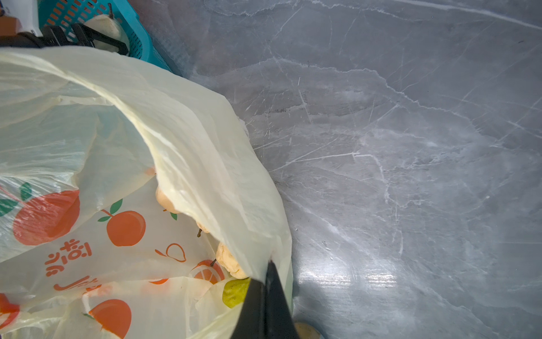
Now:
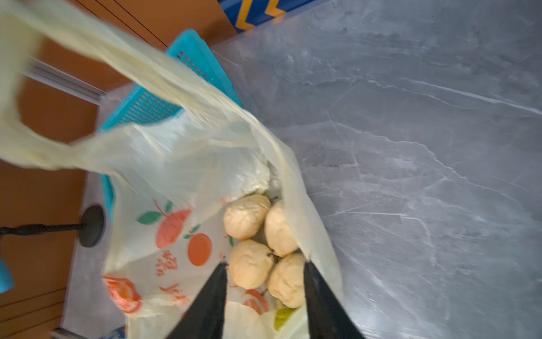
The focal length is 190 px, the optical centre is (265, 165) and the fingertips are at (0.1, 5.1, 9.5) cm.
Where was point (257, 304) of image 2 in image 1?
[212, 273]
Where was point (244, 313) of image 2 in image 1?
[195, 286]
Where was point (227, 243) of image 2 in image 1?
[169, 217]
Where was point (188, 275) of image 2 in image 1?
[111, 258]
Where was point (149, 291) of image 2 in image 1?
[35, 296]
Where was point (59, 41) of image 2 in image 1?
out of view
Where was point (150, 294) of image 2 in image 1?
[35, 299]
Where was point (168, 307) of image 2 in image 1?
[72, 304]
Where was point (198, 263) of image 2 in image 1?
[127, 243]
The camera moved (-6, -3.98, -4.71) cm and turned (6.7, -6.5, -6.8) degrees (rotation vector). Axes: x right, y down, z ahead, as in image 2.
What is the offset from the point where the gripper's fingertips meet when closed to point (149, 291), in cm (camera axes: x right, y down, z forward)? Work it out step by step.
Same point in image 1: (35, 296)
Lens distortion: small
Corrected for the turn = (35, 296) rotated by (-6.7, 6.5, 6.8) degrees = (54, 285)
Parallax in x = 54 - 149 = -95 px
Pixels from centre = 54 - 265 = -211 px
Depth = (focal length · move right - pixels from centre · move ahead) / parallax = (190 · (-6) - (-211) · (-4.71)) / (-95) = (-1140 - 993.81) / (-95) = -2133.81 / (-95) = 22.5 cm
Right of the camera ≈ -13.7 cm
Down from the camera ≈ 13.9 cm
Offset = (right, down, depth) - fingertips = (-13.7, 13.9, 22.5) - (0.1, 5.1, 9.5) = (-13.8, 8.8, 13.0) cm
Between the fingers? no
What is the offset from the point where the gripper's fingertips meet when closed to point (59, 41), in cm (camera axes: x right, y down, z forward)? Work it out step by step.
Same point in image 1: out of view, so can't triangulate
Depth by eye ≈ 10.0 cm
Right of the camera ≈ -10.9 cm
Down from the camera ≈ -6.1 cm
Offset = (right, down, depth) - fingertips = (-10.9, -6.1, 10.0) - (0.1, 5.1, 9.5) = (-11.0, -11.2, 0.5) cm
Between the fingers? no
